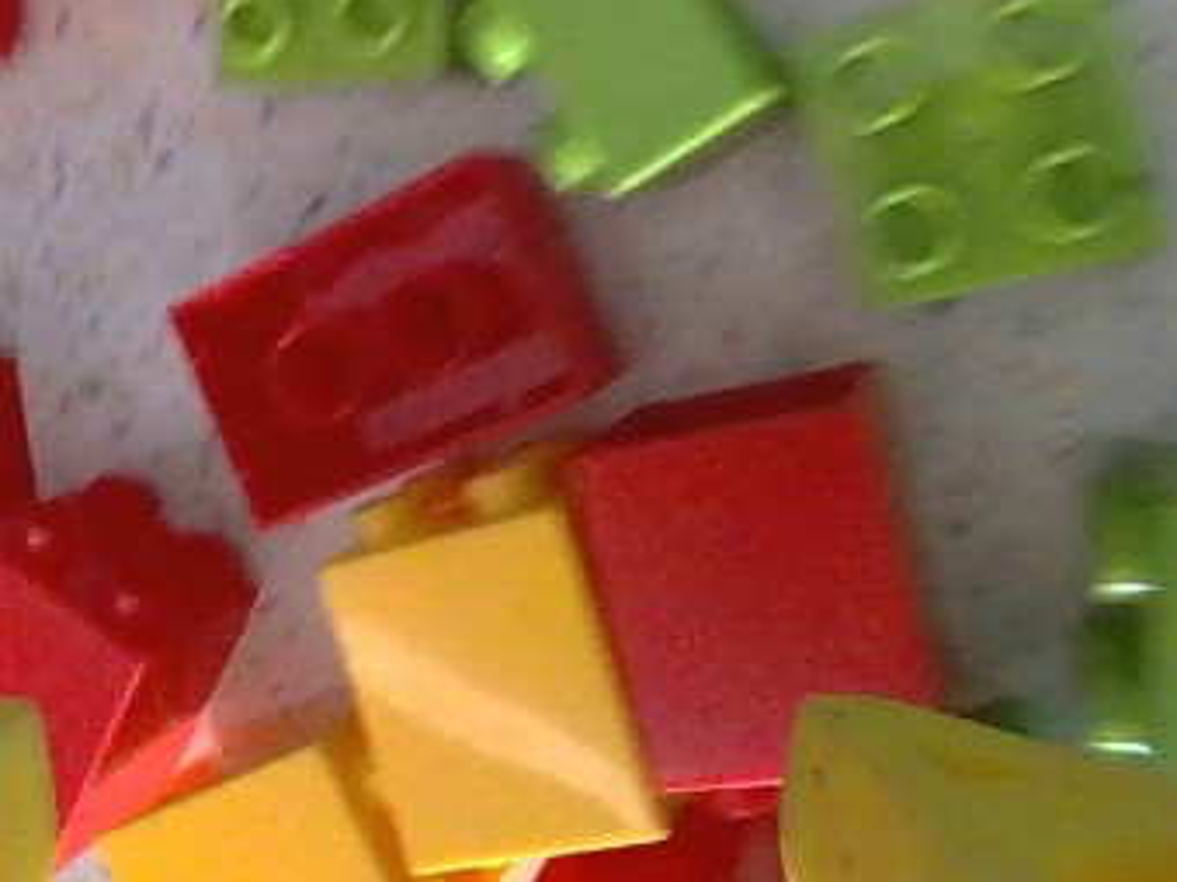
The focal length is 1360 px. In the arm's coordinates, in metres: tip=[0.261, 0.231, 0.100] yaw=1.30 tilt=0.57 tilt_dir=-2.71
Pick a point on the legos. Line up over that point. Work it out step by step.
Legos: pixel (390, 324)
Where the gripper would land: (618, 560)
Offset right in the picture ≈ -0.030 m
Offset up in the picture ≈ 0.024 m
Picture right, in the arm's axes = (cos(yaw), sin(yaw)) = (cos(1.30), sin(1.30)) = (0.267, 0.964)
Picture up, in the arm's axes = (-sin(yaw), cos(yaw)) = (-0.964, 0.267)
Move = offset right × picture right + offset up × picture up = -0.030 × (0.267, 0.964) + 0.024 × (-0.964, 0.267) = (-0.031, -0.023) m
New position = tip + move = (0.261, 0.231) + (-0.031, -0.023) = (0.230, 0.208) m
Distance to move = √((-0.031)² + (-0.023)²) = 0.039 m
Already lined up (within 0.02 m)? 0.039 ≥ 0.02, so no
